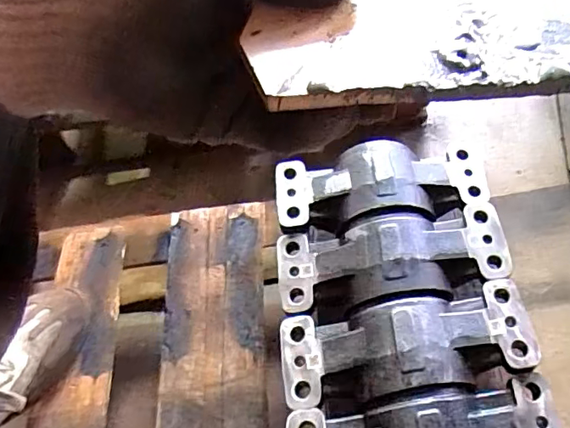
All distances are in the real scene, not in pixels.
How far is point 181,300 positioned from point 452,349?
0.319m

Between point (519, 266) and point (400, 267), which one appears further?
point (519, 266)

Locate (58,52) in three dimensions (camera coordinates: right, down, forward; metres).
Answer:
(-0.081, -0.059, 0.195)

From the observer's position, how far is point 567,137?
0.799 metres

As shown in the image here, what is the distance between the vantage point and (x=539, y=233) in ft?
2.444

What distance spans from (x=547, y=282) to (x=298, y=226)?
39.0 cm

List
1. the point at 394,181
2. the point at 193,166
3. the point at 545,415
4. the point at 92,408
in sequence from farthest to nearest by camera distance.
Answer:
the point at 193,166 > the point at 92,408 > the point at 394,181 > the point at 545,415

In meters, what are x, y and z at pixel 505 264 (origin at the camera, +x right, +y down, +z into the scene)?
(0.224, 0.051, 0.512)

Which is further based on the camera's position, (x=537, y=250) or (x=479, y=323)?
(x=537, y=250)

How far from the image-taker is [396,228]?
0.524 m

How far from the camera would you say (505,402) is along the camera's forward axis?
46.6 centimetres

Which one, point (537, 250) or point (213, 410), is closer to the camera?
point (213, 410)

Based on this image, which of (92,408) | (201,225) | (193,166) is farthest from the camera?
(193,166)

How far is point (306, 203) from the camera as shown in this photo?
0.581 m

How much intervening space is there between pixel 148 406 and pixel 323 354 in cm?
30.2

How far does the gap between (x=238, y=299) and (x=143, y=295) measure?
0.193m

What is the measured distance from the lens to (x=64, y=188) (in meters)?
0.898

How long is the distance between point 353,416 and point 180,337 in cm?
22.7

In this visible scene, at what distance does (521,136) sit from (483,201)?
35.1 cm

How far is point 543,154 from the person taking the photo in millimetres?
802

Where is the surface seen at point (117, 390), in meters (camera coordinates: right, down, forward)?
(-0.206, 0.217, 0.725)

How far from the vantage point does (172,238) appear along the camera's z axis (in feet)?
2.249

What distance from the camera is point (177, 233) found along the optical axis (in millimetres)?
687
